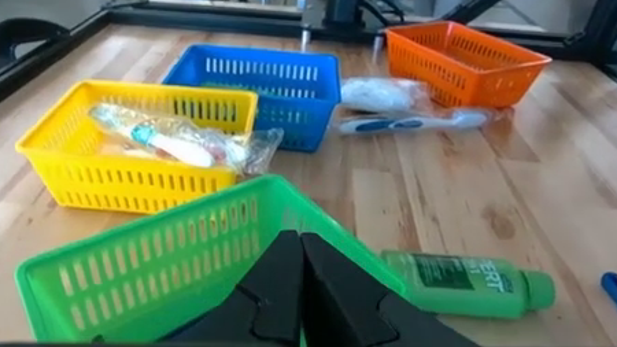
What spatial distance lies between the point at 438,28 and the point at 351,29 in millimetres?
128

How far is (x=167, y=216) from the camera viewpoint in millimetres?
232

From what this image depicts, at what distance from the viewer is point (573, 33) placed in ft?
2.338

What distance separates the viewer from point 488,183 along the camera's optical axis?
0.401m

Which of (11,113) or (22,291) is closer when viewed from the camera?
(22,291)

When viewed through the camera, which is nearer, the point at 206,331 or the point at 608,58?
the point at 206,331

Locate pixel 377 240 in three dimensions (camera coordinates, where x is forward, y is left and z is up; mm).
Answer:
(323, -48, -48)

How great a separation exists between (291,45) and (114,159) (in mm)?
438

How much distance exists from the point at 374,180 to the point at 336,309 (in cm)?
32.0

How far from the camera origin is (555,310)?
0.287 m

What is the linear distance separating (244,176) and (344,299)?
19.9 centimetres

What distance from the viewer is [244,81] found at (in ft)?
1.538

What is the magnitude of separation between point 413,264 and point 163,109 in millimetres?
234

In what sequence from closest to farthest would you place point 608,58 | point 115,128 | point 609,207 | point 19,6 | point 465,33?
1. point 115,128
2. point 609,207
3. point 465,33
4. point 608,58
5. point 19,6

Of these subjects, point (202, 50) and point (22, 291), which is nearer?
point (22, 291)

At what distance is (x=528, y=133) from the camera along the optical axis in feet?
1.599

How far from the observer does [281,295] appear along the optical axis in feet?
0.235

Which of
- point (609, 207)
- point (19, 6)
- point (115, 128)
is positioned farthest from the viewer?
point (19, 6)

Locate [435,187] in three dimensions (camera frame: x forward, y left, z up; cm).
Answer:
(38.6, -10.5, -1.2)

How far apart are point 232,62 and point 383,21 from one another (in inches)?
12.65

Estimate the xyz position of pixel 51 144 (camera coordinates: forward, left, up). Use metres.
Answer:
(0.306, 0.188, 0.021)

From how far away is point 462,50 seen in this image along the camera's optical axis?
0.593m

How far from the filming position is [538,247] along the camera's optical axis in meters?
0.336
